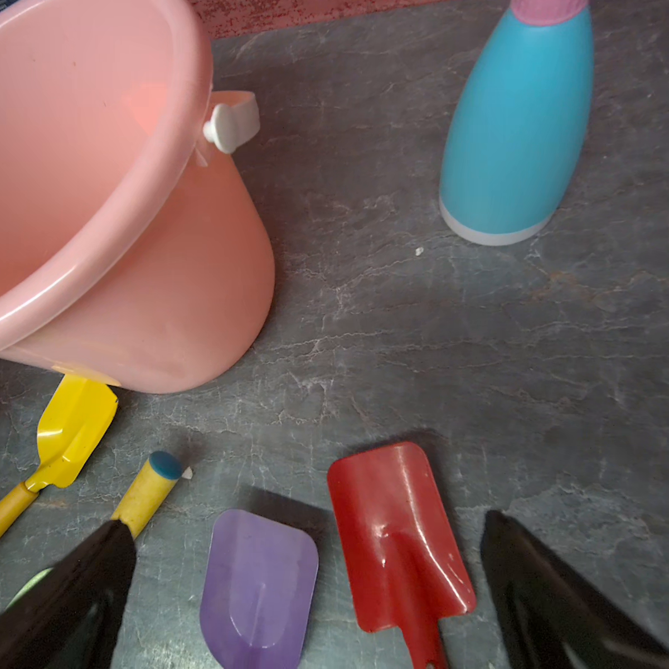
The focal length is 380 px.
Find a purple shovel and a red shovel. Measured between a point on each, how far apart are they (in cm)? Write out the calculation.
Purple shovel: pixel (262, 556), depth ≈ 24.1 cm
Red shovel: pixel (411, 586), depth ≈ 22.0 cm
Gap in the image plane ≈ 9.0 cm
Depth gap = 24.1 - 22.0 = 2.1 cm
Straight-line distance = √(gap in the image plane² + depth gap²) = √(9.0² + 2.1²) = 9.2 cm
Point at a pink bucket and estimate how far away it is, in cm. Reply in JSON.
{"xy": [47, 231], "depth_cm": 27.7}
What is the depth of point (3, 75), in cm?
24.3
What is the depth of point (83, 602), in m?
0.08
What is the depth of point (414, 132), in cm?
34.1
